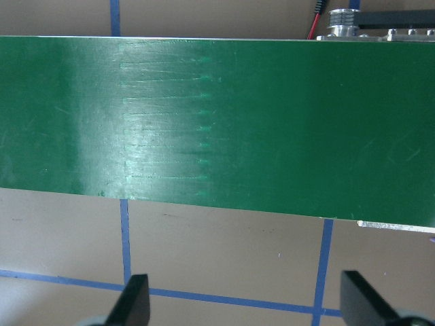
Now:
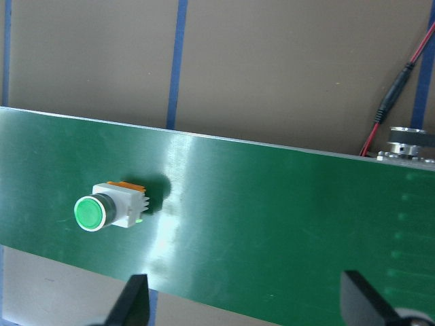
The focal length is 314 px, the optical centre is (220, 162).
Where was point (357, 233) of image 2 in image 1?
[304, 113]
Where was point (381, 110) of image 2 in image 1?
[320, 0]
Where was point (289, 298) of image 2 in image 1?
[249, 183]
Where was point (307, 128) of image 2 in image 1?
[253, 27]
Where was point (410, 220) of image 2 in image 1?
[349, 92]
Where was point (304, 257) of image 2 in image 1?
[259, 143]
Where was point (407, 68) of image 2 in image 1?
out of view
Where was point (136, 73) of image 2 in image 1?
out of view
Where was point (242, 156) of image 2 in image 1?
[191, 53]
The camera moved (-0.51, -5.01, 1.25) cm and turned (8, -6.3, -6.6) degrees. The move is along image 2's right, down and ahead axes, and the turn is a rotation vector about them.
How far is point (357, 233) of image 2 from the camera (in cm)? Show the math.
Match in image 1: (304, 113)
Lens distortion: small
Corrected for the turn = (304, 113) rotated by (-8, 6.3, 6.6) degrees = (344, 168)
Shift in y = 168 − 233 = -65 px
Pixels from centre = 168 − 162 = 6 px
Depth = (focal length × move down − pixels from centre × move ahead) ÷ shift = (314 × (-5.01) − 6 × 1.25) ÷ (-65) = (-1573.14 − 7.5) ÷ (-65) = -1580.64 ÷ (-65) = 24.3 cm
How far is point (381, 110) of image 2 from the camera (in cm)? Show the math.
Match in image 1: (320, 0)
Lens distortion: small
Corrected for the turn = (320, 0) rotated by (-8, 6.3, 6.6) degrees = (368, 60)
Shift in y = 60 − 110 = -50 px
Pixels from centre = 60 − 162 = -102 px
Depth = (focal length × move down − pixels from centre × move ahead) ÷ shift = (314 × (-5.01) − (-102) × 1.25) ÷ (-50) = (-1573.14 − (-127.5)) ÷ (-50) = -1445.64 ÷ (-50) = 28.9 cm
